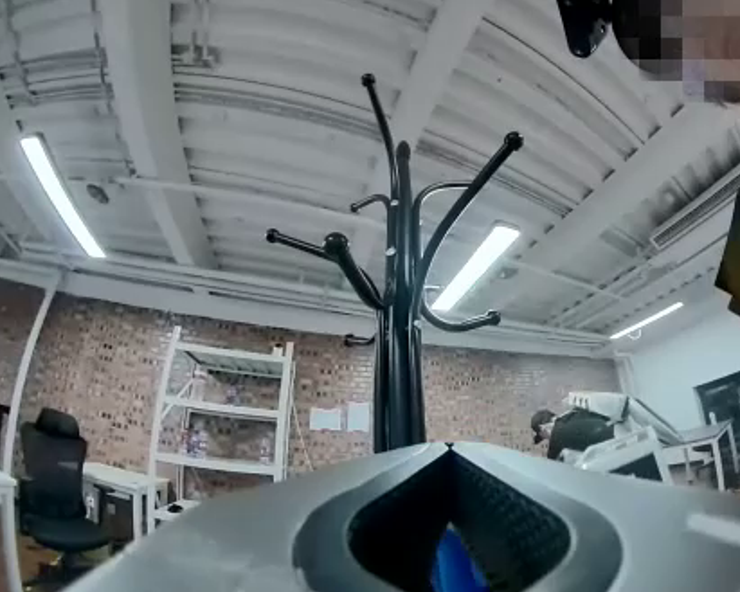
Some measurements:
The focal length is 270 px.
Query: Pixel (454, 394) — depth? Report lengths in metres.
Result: 3.01 m.
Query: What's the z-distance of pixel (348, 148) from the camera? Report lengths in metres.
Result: 1.81 m.
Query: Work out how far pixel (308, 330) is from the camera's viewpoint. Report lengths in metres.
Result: 3.02 m.
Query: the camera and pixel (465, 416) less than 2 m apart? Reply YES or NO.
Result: NO.
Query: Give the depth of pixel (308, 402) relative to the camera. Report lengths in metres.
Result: 2.68 m.
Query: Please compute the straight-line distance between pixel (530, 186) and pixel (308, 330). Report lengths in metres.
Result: 2.59 m.
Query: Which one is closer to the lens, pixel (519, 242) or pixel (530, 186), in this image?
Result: Pixel (530, 186).
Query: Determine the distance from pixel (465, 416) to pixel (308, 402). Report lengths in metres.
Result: 1.79 m.
